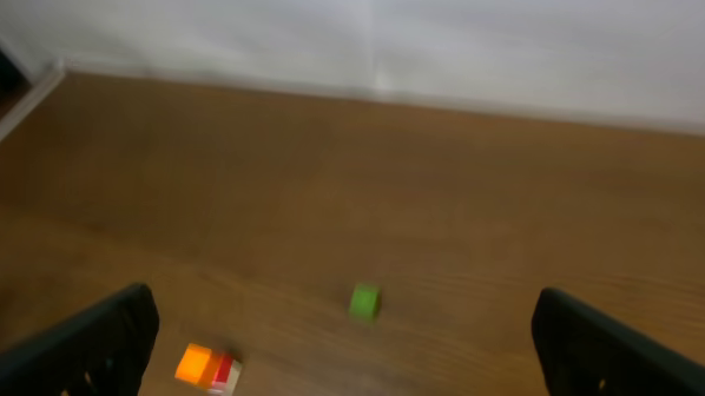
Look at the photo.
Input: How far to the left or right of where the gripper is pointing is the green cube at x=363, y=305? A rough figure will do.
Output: Right by 19 mm
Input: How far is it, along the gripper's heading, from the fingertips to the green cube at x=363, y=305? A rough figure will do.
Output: 239 mm
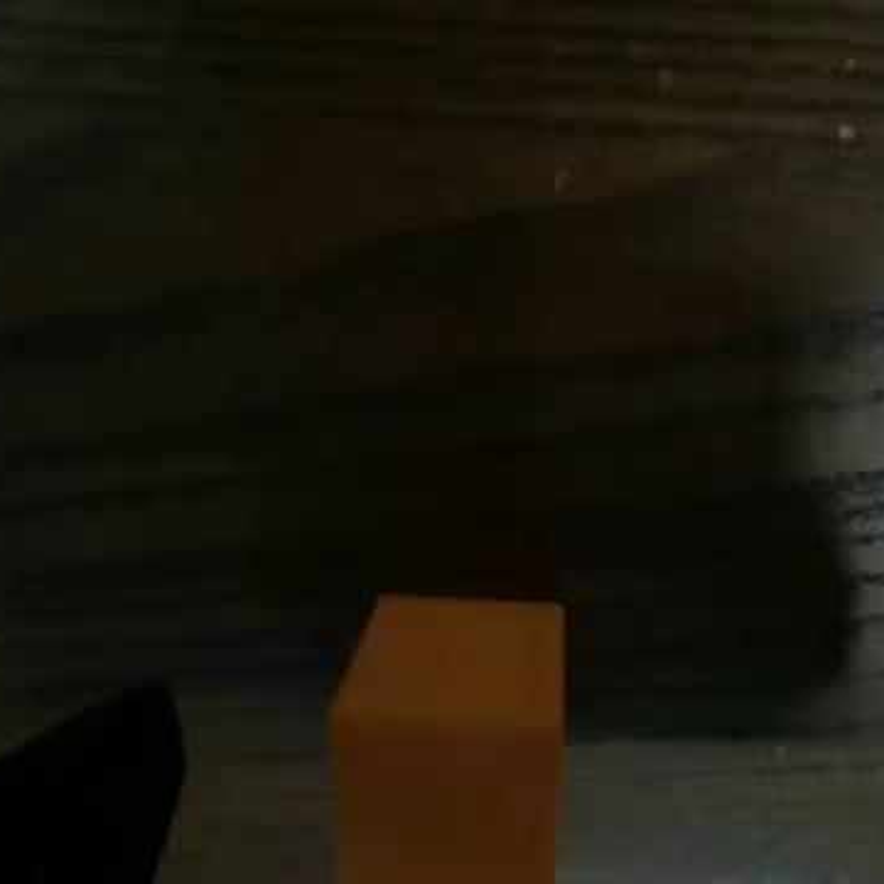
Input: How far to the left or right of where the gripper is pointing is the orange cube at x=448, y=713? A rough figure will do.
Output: Left by 9 mm
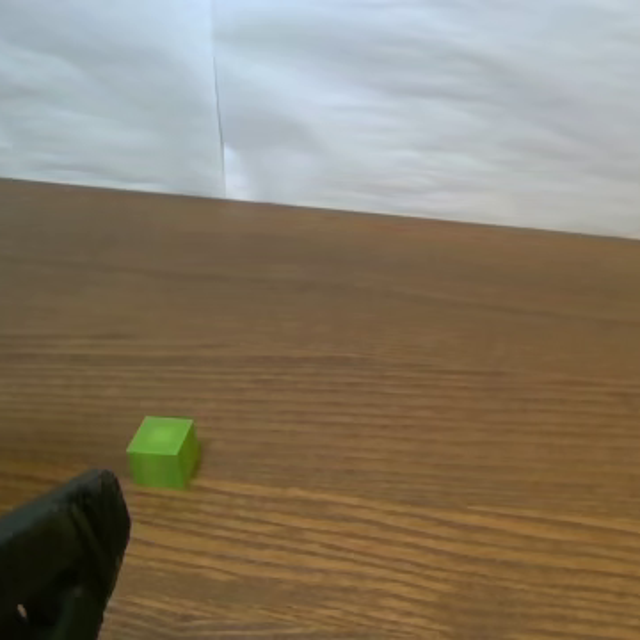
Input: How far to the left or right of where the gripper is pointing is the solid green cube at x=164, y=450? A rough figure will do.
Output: Left by 128 mm
